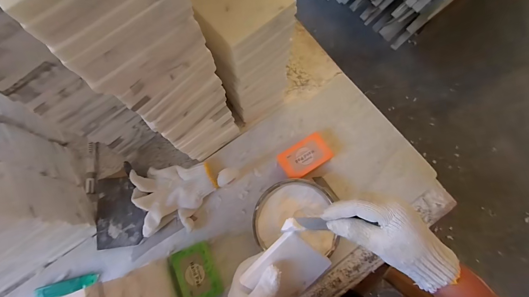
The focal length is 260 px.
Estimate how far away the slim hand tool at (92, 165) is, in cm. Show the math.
Edge pixels: (92, 142), (90, 194)
Actual size parallel to the image plane ≈ 10.7 cm
Apparent size = √((92 - 90)² + (194 - 142)²) = 52 px
Depth = focal length × actual size / apparent size = 260 × 10.7 / 52 = 53.5 cm
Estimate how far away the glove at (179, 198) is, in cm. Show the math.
Edge pixels: (131, 181), (217, 181)
Actual size parallel to the image plane ≈ 16.3 cm
Apparent size = 217 - 131 = 86 px
Depth = focal length × actual size / apparent size = 260 × 16.3 / 86 = 49.3 cm
